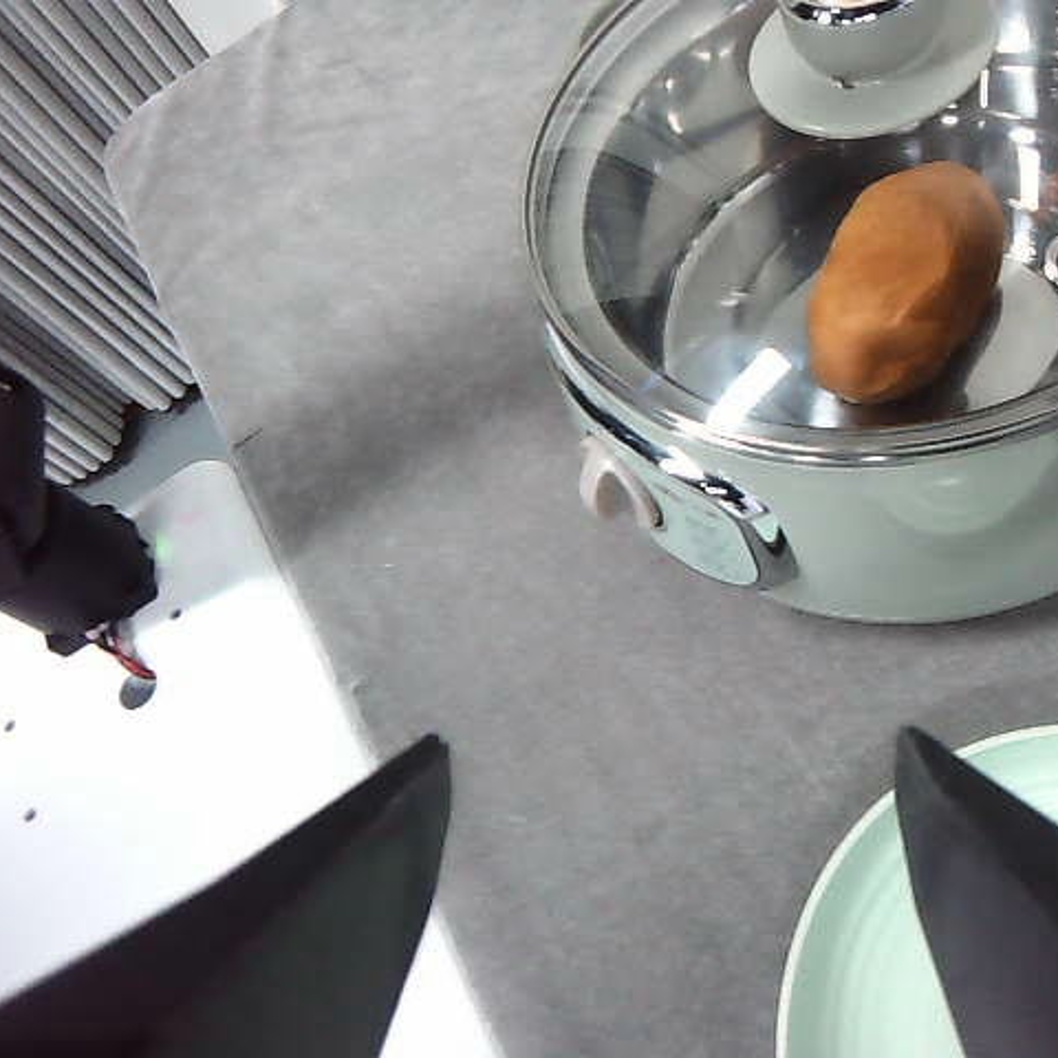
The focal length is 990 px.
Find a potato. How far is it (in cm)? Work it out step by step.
Pixel: (907, 281)
Edges: (856, 401), (958, 164)
Span in the image = √((958 - 856)² + (401 - 164)²) = 258 px
True span ≈ 8.8 cm
Depth = focal length · true span / span in the image = 990 · 8.8 / 258 = 33.8 cm
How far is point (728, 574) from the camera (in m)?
0.338
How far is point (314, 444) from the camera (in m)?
0.504
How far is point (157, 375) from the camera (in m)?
1.567
